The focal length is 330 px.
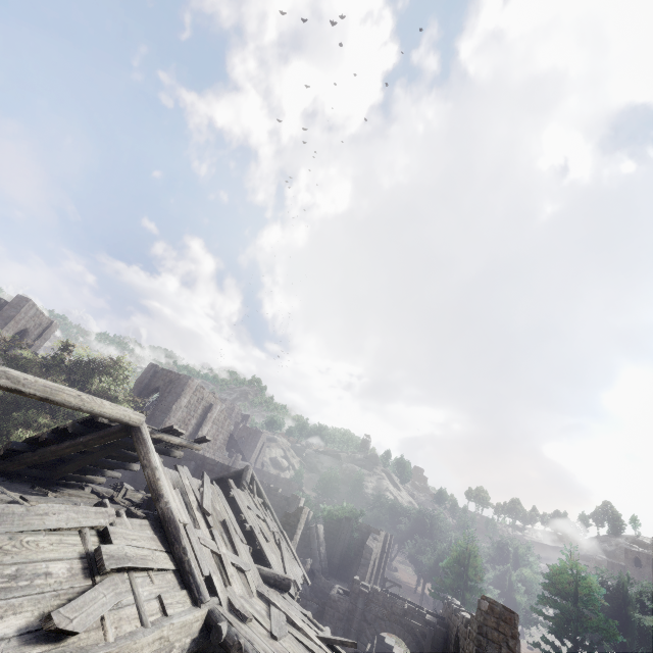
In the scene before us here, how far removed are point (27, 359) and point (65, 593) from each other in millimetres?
20410

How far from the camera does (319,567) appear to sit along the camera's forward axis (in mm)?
32719

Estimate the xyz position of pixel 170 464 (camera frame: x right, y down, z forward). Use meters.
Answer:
(-13.18, 11.71, 27.66)

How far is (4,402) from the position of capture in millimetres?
17703

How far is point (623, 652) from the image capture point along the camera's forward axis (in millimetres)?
39469

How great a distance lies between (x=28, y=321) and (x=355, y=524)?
40599mm

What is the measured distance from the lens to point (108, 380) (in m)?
23.0

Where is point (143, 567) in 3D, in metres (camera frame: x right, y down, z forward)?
(-3.69, 4.86, 6.58)

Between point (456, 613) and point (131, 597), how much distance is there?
58.7ft

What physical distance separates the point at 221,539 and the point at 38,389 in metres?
6.68

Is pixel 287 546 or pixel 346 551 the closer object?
pixel 287 546

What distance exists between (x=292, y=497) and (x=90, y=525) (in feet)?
114

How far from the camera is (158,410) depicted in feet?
100

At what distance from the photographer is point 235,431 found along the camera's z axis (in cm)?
6256

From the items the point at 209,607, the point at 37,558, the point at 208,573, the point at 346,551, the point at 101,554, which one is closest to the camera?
the point at 37,558

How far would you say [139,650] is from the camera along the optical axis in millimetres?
5566

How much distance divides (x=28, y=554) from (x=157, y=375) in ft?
102

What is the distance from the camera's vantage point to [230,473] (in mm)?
17672

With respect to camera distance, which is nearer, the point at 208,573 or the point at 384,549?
the point at 208,573

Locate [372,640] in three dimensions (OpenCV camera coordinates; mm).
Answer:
(3506, 23693, 24656)

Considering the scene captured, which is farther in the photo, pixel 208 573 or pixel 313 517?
pixel 313 517

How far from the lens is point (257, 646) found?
729 cm

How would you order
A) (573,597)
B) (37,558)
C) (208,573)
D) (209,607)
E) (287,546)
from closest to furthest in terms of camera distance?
1. (37,558)
2. (209,607)
3. (208,573)
4. (287,546)
5. (573,597)
